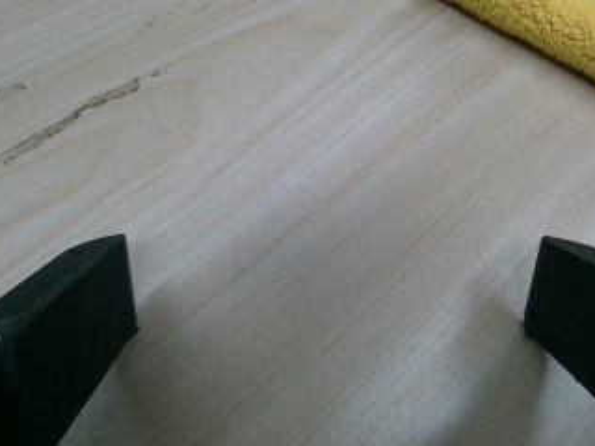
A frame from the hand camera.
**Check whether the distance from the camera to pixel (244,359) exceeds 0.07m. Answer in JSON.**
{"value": true}

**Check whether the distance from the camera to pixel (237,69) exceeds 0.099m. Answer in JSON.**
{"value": true}

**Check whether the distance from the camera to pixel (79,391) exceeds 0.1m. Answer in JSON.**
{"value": false}

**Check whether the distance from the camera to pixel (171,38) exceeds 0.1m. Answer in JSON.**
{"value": true}

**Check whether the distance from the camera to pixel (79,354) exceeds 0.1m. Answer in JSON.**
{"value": false}

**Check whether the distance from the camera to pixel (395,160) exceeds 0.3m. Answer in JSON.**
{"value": false}

